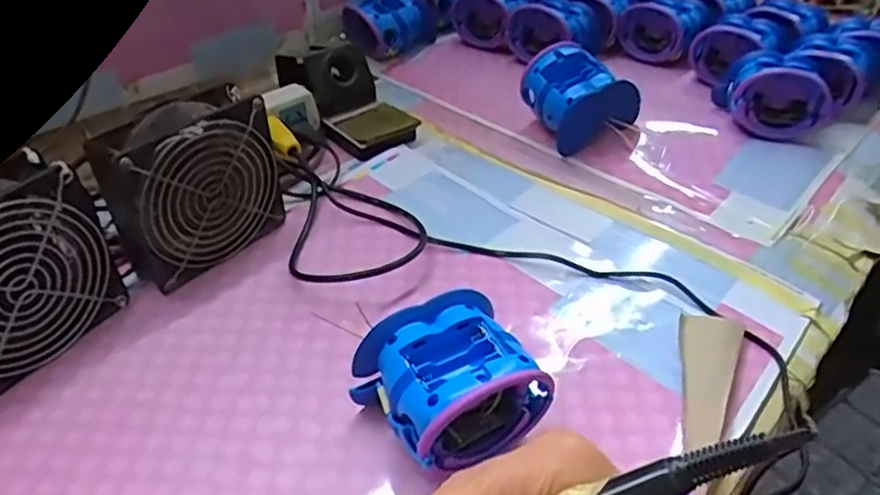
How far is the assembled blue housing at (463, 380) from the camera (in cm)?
36.4
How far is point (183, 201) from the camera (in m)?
0.45
